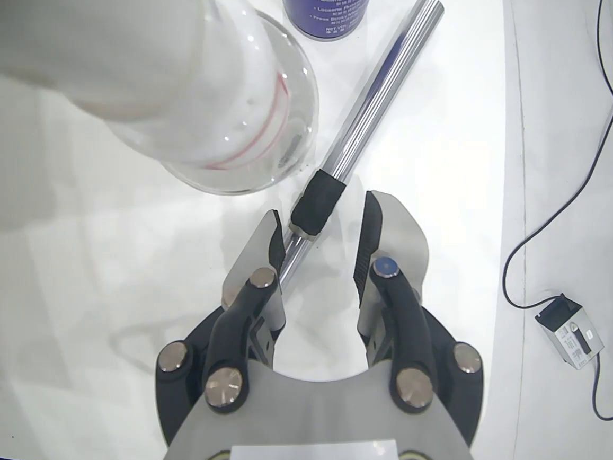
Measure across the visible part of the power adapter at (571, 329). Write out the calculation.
Real size ≈ 14.2 cm
Endpoints: (552, 343), (589, 317)
Apparent size = √((589 - 552)² + (343 - 317)²) = 45 px
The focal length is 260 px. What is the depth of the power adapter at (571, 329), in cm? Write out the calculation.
Distance from the camera = focal length · real size / apparent size = 260 · 14.2 / 45 = 82.0 cm
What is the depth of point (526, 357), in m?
0.852
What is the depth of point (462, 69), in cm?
14.7
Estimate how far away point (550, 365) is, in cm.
86.3
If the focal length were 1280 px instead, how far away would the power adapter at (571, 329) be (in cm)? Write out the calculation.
Distance from the camera = focal length · real size / apparent size = 1280 · 14.2 / 45 = 403.9 cm
